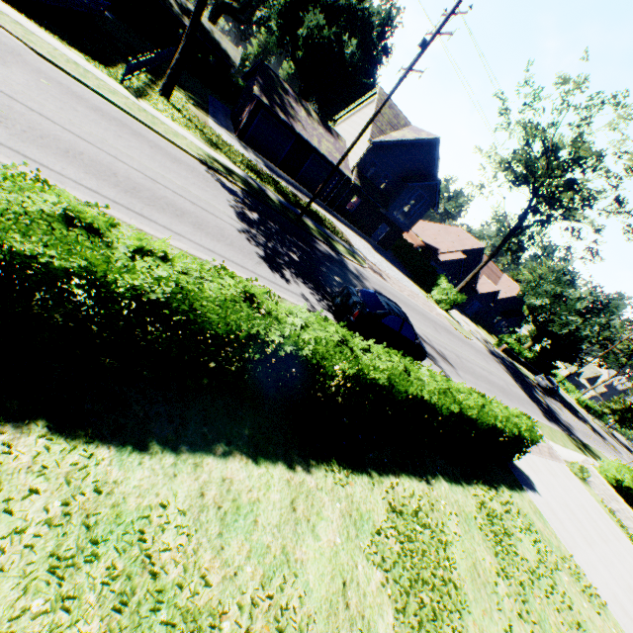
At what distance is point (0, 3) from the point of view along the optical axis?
40.5 ft

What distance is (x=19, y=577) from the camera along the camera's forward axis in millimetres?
2734

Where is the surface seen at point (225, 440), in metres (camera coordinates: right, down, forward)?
(-1.45, 1.97, 5.02)

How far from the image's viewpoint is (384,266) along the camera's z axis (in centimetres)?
2812

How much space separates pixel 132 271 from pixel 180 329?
0.96 m

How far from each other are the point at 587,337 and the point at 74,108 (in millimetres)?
55247

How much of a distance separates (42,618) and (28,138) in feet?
30.4

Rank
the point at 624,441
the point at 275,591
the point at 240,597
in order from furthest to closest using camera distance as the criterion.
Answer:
the point at 624,441 > the point at 275,591 > the point at 240,597

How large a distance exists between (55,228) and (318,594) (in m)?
5.69

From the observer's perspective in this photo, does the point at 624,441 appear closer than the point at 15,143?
No

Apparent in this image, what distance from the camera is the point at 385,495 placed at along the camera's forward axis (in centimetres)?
655

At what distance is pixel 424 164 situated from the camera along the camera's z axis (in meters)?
31.9

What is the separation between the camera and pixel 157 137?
43.9 ft

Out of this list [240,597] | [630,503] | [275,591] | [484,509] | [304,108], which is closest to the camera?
[240,597]

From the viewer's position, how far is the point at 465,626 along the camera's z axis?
5465 mm

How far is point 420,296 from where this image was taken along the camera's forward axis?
29531mm

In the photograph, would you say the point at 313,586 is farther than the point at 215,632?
Yes

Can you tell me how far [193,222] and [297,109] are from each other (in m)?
23.9

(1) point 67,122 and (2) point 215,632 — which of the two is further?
(1) point 67,122

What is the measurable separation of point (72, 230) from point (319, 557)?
565cm

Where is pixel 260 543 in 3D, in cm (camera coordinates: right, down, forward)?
(-75, 304, 424)

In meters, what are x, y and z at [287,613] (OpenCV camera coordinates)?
(-0.36, 3.62, 3.86)

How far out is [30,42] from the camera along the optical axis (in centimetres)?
1145
